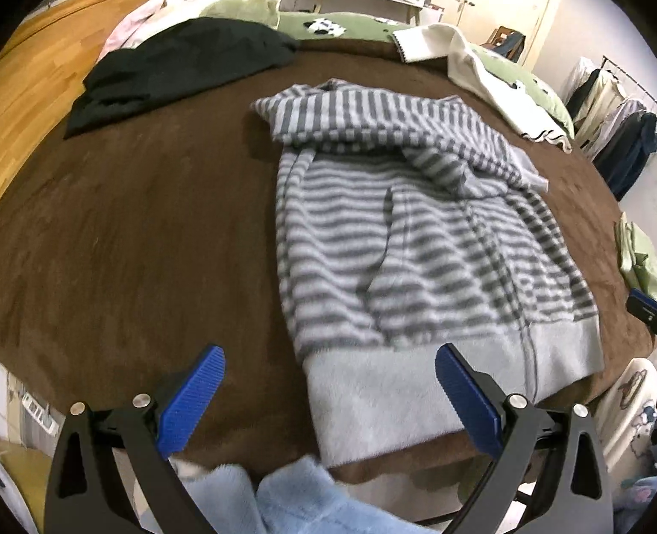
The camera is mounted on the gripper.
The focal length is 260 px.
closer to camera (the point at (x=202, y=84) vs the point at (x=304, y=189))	the point at (x=304, y=189)
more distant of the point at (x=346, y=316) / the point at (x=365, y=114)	the point at (x=365, y=114)
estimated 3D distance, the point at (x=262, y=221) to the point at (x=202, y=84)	44 cm
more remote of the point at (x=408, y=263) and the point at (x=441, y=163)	the point at (x=441, y=163)
